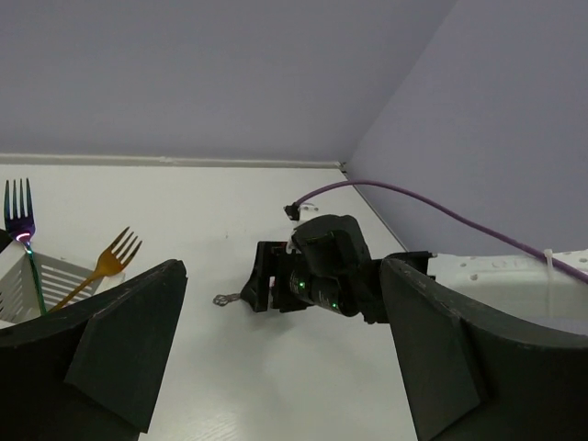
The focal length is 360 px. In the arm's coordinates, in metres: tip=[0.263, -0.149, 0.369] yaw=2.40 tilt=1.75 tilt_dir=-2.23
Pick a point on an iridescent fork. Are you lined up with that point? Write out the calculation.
Iridescent fork: pixel (18, 214)
Spot straight below the gripper: below the image
Error right in the image ~ -0.191 m
Error up in the image ~ 0.161 m
Image right, in the arm's axes = (cos(yaw), sin(yaw)) = (cos(2.40), sin(2.40)) = (-0.737, 0.675)
Image up, in the arm's axes = (-sin(yaw), cos(yaw)) = (-0.675, -0.737)
Move = error right * image right + error up * image up = -0.191 * (-0.737, 0.675) + 0.161 * (-0.675, -0.737) = (0.032, -0.248) m
New position = tip + move = (0.263, -0.149) + (0.032, -0.248) = (0.295, -0.397) m
Distance to move = sqrt(0.032**2 + (-0.248)**2) = 0.250 m
Lined up (within 0.02 m)? 0.250 >= 0.02, so no
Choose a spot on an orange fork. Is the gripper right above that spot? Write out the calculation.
Orange fork: pixel (112, 258)
Spot straight below the gripper: below the image
Error right in the image ~ -0.100 m
Error up in the image ~ 0.150 m
Image right, in the arm's axes = (cos(yaw), sin(yaw)) = (cos(2.40), sin(2.40)) = (-0.737, 0.675)
Image up, in the arm's axes = (-sin(yaw), cos(yaw)) = (-0.675, -0.737)
Move = error right * image right + error up * image up = -0.100 * (-0.737, 0.675) + 0.150 * (-0.675, -0.737) = (-0.028, -0.178) m
New position = tip + move = (0.263, -0.149) + (-0.028, -0.178) = (0.235, -0.327) m
Distance to move = sqrt((-0.028)**2 + (-0.178)**2) = 0.180 m
Lined up (within 0.02 m)? 0.180 >= 0.02, so no
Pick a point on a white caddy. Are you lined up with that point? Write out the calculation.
White caddy: pixel (46, 284)
Spot straight below the gripper: below the image
Error right in the image ~ -0.158 m
Error up in the image ~ 0.146 m
Image right, in the arm's axes = (cos(yaw), sin(yaw)) = (cos(2.40), sin(2.40)) = (-0.737, 0.675)
Image up, in the arm's axes = (-sin(yaw), cos(yaw)) = (-0.675, -0.737)
Move = error right * image right + error up * image up = -0.158 * (-0.737, 0.675) + 0.146 * (-0.675, -0.737) = (0.018, -0.214) m
New position = tip + move = (0.263, -0.149) + (0.018, -0.214) = (0.281, -0.363) m
Distance to move = sqrt(0.018**2 + (-0.214)**2) = 0.215 m
Lined up (within 0.02 m)? 0.215 >= 0.02, so no
